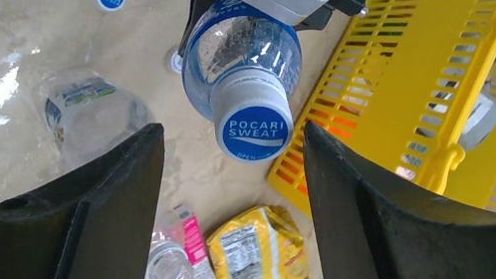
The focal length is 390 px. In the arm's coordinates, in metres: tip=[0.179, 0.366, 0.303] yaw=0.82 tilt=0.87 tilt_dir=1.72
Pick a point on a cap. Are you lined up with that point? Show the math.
Cap: pixel (251, 109)
Going straight down, the gripper lands at: (232, 131)
Gap right in the image ≈ 0.003 m
Gap up in the image ≈ 0.010 m
Image right, in the arm's axes = (cos(yaw), sin(yaw)) = (cos(0.82), sin(0.82)) = (0.682, 0.731)
Image up, in the arm's axes = (-sin(yaw), cos(yaw)) = (-0.731, 0.682)
Move = gap right · image right + gap up · image up = 0.003 · (0.682, 0.731) + 0.010 · (-0.731, 0.682) = (-0.005, 0.009) m
New position = tip + move = (0.179, 0.366) + (-0.005, 0.009) = (0.174, 0.375) m
Length of the move = √((-0.005)² + 0.009²) = 0.010 m
Lined up (within 0.02 m)? 0.010 < 0.02, so yes
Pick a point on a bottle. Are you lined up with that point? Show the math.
Bottle: pixel (242, 56)
Going straight down, the gripper lands at: (232, 131)
Gap right in the image ≈ 0.018 m
Gap up in the image ≈ 0.025 m
Image right, in the arm's axes = (cos(yaw), sin(yaw)) = (cos(0.82), sin(0.82)) = (0.682, 0.731)
Image up, in the arm's axes = (-sin(yaw), cos(yaw)) = (-0.731, 0.682)
Move = gap right · image right + gap up · image up = 0.018 · (0.682, 0.731) + 0.025 · (-0.731, 0.682) = (-0.006, 0.030) m
New position = tip + move = (0.179, 0.366) + (-0.006, 0.030) = (0.173, 0.396) m
Length of the move = √((-0.006)² + 0.030²) = 0.031 m
Lined up (within 0.02 m)? 0.031 ≥ 0.02, so no
